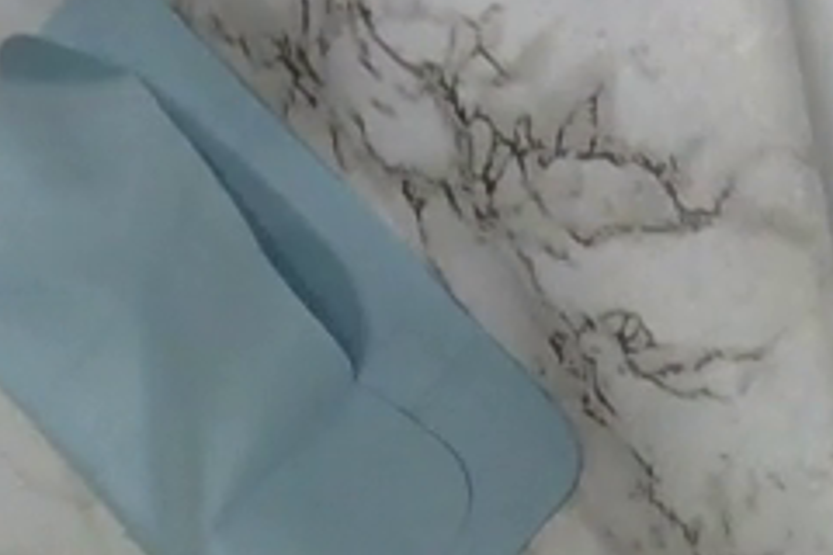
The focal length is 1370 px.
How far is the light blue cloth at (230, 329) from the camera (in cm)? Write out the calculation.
Actual size ≈ 7.3 cm
Opposite edges: (77, 470), (363, 208)
Apparent size = √((363 - 77)² + (470 - 208)²) = 388 px
Depth = focal length · actual size / apparent size = 1370 · 7.3 / 388 = 25.8 cm
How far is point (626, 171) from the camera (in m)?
0.223
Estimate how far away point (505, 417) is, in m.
0.227
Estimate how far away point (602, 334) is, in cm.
22.3
